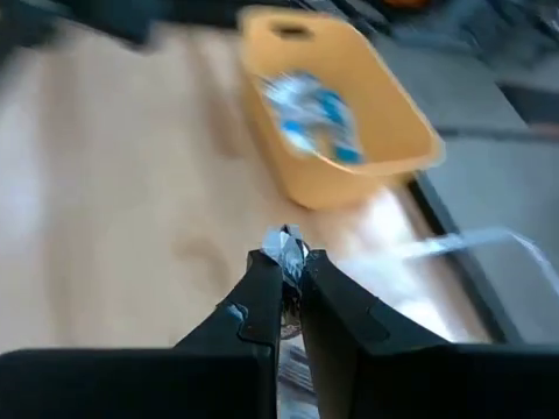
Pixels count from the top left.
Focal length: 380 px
Which one is closer to the lens, point (176, 178) or point (439, 129), in this image?
[A] point (176, 178)
[B] point (439, 129)
A
Which one is closer to the lens, point (268, 192) or point (94, 251), in this image?
[A] point (94, 251)
[B] point (268, 192)
A
Which one is closer to the lens, point (411, 277) or point (549, 111), in this image?
[A] point (549, 111)
[B] point (411, 277)
B
Could you estimate how far point (134, 119) is from the camera?
[A] 341 mm
[B] 511 mm
[C] 152 mm
[D] 228 mm
A
What is the distance between point (134, 119) and point (176, 178), measured point to point?
[A] 17 mm
[B] 73 mm
[C] 45 mm
[D] 28 mm
B
How far apart, point to point, are point (268, 192) and point (94, 251)?
[A] 77 mm
[B] 157 mm
[C] 319 mm
[D] 38 mm
B
